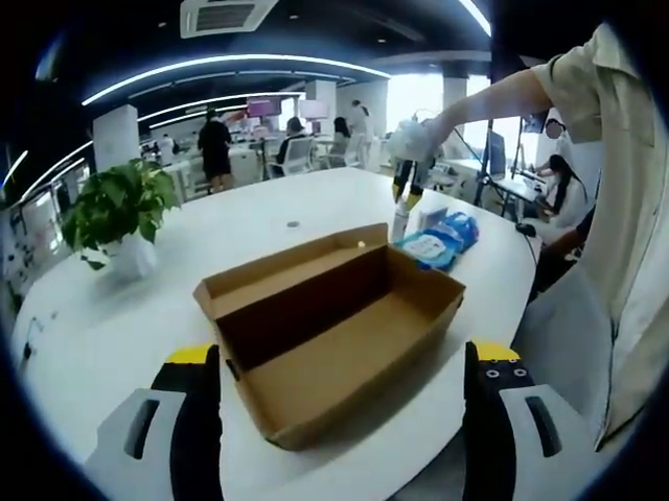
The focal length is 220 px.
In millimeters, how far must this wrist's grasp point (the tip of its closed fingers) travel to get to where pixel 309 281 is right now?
167

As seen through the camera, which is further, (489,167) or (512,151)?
(512,151)

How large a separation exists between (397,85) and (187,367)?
632.0 centimetres

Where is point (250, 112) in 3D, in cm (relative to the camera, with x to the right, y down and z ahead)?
(-134.6, -199.3, 256.9)

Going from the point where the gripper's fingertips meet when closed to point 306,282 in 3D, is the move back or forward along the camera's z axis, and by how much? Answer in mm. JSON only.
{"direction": "forward", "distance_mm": 160}

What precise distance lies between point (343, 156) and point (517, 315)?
10.189 ft

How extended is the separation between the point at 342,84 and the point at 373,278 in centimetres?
704.5

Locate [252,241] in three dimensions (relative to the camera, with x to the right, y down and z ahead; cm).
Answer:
(-23.5, -1.8, 54.3)

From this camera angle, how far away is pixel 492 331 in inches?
11.58

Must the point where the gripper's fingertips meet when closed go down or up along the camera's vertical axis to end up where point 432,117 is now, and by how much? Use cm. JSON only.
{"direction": "up", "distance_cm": 30.5}

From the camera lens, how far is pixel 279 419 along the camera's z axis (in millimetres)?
192

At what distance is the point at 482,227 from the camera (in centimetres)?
64.0

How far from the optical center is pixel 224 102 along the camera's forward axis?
15.359ft

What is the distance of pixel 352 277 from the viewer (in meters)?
0.33

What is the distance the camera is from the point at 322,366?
26.2 cm

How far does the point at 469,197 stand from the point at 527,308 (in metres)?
2.77

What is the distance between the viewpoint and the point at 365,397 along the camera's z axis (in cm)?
19.7

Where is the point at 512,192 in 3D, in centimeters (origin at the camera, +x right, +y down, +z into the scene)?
(75.7, -25.0, 74.4)

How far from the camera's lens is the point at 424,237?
49.2 centimetres

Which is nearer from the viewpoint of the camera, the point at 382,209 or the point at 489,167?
the point at 382,209

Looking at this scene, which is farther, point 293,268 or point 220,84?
point 220,84

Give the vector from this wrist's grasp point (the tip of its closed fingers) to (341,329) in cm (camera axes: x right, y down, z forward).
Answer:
(0.1, 7.1, 19.3)

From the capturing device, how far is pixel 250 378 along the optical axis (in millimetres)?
235

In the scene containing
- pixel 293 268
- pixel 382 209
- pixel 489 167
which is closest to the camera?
pixel 293 268

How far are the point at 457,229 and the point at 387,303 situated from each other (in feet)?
0.98

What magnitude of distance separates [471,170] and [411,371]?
227.9 centimetres

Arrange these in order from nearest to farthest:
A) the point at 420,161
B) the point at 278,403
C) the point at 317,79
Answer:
the point at 278,403, the point at 420,161, the point at 317,79
